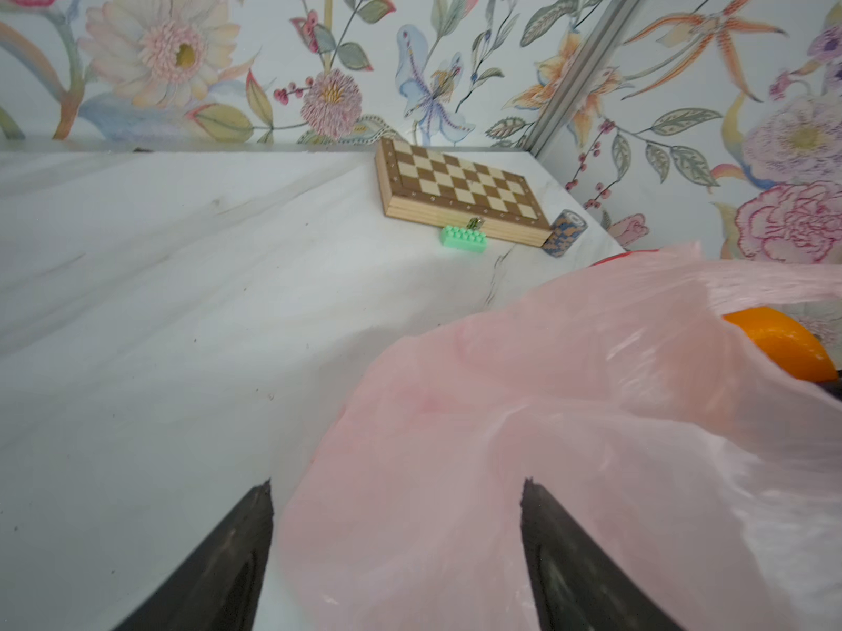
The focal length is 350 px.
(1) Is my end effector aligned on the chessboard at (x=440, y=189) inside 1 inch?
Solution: no
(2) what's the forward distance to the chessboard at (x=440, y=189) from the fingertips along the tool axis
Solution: 402 millimetres from the fingertips.
